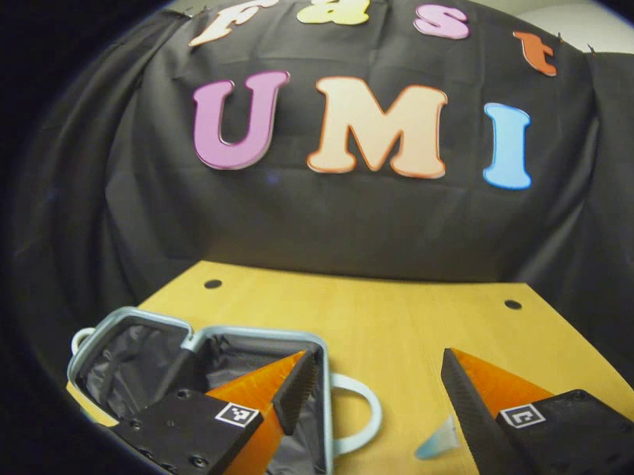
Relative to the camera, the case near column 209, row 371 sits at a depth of 13 inches.
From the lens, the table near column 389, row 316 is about 20 inches away.
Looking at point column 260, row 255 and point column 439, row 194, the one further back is point column 260, row 255.
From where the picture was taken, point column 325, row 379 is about 11 inches away.
